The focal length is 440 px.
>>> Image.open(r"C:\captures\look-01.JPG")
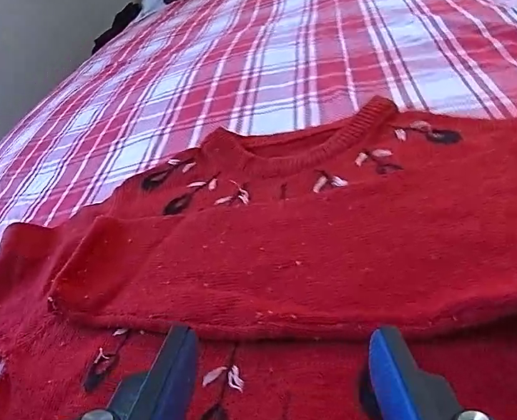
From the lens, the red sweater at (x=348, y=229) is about 25.3 centimeters away.
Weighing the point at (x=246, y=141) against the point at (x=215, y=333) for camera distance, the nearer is the point at (x=215, y=333).
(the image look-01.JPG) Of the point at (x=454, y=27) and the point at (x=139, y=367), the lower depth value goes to the point at (x=139, y=367).
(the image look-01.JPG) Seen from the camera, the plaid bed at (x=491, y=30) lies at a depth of 41.3 centimeters.
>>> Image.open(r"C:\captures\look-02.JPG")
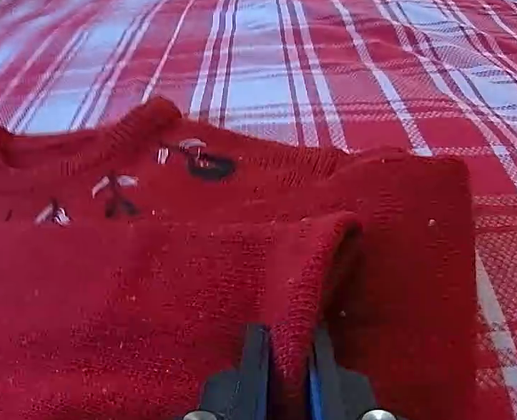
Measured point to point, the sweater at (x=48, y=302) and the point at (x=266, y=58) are 25.2 centimeters apart.
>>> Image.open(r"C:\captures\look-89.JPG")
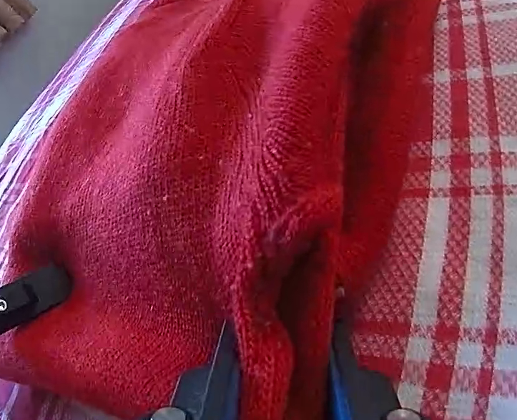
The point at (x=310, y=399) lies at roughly 9.9 centimeters from the camera.
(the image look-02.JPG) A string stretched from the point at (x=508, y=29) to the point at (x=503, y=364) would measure 36.4 centimeters.
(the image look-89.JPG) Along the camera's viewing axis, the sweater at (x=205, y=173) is 13.4 centimeters out.
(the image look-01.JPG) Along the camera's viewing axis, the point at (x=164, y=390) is 8.8 centimeters out.
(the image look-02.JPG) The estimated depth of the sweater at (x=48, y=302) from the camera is 14.3 centimeters.
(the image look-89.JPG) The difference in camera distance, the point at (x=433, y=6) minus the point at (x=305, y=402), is 7.5 centimeters.
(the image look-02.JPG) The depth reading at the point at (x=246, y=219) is 17.4 centimeters.
